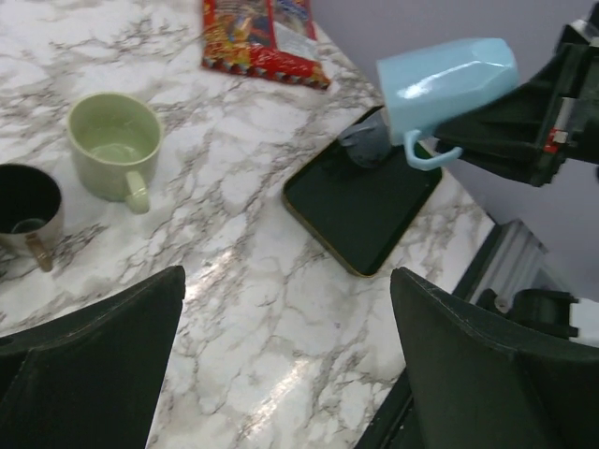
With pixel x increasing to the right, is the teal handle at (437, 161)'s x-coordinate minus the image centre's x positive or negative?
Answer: positive
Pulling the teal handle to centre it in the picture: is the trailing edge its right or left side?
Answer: right
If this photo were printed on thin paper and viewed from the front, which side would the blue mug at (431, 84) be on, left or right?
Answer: right
